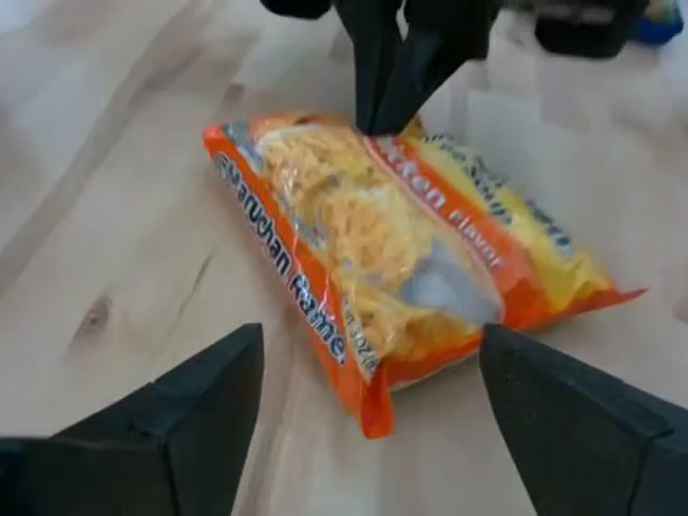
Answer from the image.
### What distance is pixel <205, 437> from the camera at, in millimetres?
~70 mm

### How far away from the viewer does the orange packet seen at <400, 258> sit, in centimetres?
~15.4 cm

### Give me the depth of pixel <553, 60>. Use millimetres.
~311 mm

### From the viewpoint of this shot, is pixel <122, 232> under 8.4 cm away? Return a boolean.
false

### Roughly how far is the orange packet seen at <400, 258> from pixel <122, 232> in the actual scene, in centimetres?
~11.1 cm

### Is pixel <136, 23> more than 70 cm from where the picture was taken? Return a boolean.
false

